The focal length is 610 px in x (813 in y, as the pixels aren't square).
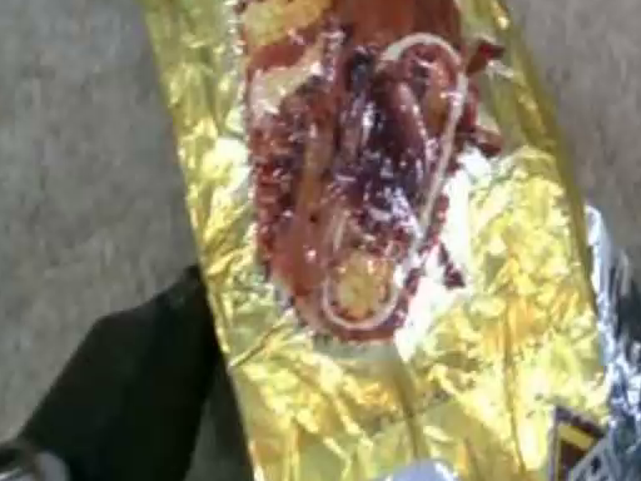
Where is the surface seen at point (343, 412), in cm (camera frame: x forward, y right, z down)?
(9.5, 0.4, 2.0)

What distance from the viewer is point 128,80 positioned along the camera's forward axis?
0.432ft

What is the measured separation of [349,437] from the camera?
9.4 cm

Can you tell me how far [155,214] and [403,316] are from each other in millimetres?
53

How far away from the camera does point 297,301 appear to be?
0.101 meters

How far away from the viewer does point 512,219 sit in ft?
0.320

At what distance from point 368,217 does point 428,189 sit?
0.034 feet

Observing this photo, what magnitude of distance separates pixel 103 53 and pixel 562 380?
103mm

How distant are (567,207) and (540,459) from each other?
0.103 feet

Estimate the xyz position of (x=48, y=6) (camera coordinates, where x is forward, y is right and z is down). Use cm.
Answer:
(14.0, -5.7, -3.7)

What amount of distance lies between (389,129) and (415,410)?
1.40 inches

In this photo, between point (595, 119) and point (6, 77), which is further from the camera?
point (6, 77)

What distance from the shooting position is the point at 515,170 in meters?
0.099

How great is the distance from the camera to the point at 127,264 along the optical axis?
12.1 centimetres

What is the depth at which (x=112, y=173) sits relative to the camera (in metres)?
0.126

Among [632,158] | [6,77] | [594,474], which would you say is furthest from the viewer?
[6,77]

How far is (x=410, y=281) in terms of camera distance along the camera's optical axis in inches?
3.83

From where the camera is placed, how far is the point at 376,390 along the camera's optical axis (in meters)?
0.094

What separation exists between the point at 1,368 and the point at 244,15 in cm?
6.6

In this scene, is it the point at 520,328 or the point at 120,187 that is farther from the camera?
the point at 120,187

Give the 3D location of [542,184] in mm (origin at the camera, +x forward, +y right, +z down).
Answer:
(98, 37, -7)

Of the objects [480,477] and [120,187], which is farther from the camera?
[120,187]

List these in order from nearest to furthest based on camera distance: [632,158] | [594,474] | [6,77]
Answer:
1. [594,474]
2. [632,158]
3. [6,77]
